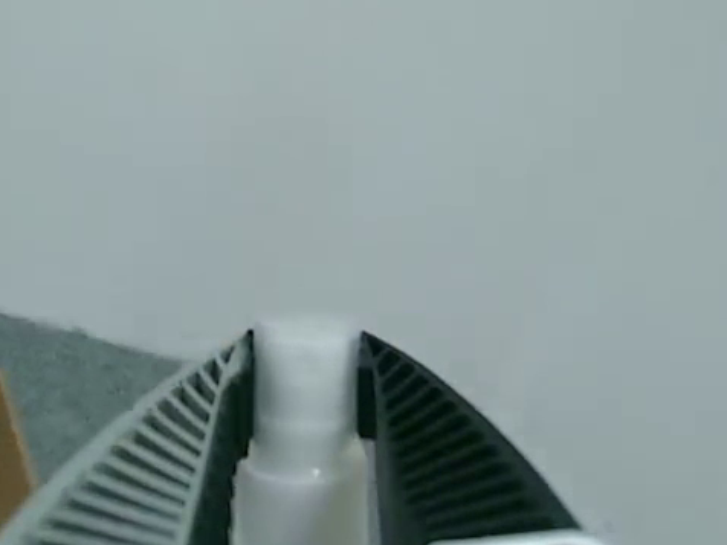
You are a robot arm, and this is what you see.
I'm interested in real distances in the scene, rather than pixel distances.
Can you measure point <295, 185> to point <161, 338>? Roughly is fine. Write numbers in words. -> one hundred seventy-six millimetres
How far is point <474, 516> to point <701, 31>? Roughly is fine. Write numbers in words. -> five hundred seventy millimetres
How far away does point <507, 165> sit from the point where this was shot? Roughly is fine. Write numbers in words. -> five hundred ninety-two millimetres
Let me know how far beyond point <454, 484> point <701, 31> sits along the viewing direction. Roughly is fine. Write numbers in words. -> four hundred fifty-six millimetres
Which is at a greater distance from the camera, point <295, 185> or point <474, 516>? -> point <295, 185>
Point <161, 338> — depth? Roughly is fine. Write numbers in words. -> five hundred ninety-four millimetres
